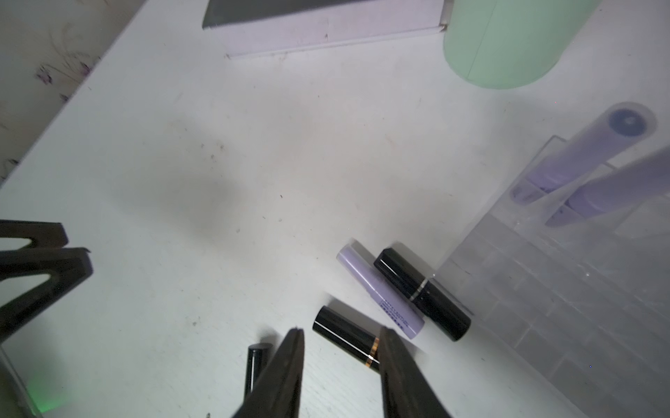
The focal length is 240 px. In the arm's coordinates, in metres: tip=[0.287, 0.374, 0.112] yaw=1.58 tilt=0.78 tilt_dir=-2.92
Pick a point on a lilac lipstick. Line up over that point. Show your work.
Lilac lipstick: at (380, 296)
Spot straight below the gripper: (364, 312)
Error right in the picture ≈ 0.014 m
Error up in the picture ≈ 0.013 m
Picture right, in the arm's axes = (cos(yaw), sin(yaw)) = (cos(1.58), sin(1.58)) = (-0.009, 1.000)
Picture up, in the arm's axes = (-sin(yaw), cos(yaw)) = (-1.000, -0.009)
Move = error right × picture right + error up × picture up = 0.014 × (-0.009, 1.000) + 0.013 × (-1.000, -0.009) = (-0.013, 0.014) m
Target = tip + move = (0.287, 0.374) + (-0.013, 0.014) = (0.274, 0.388) m
Distance to move = √((-0.013)² + 0.014²) = 0.019 m
Already lined up (within 0.02 m)? 0.019 < 0.02, so yes
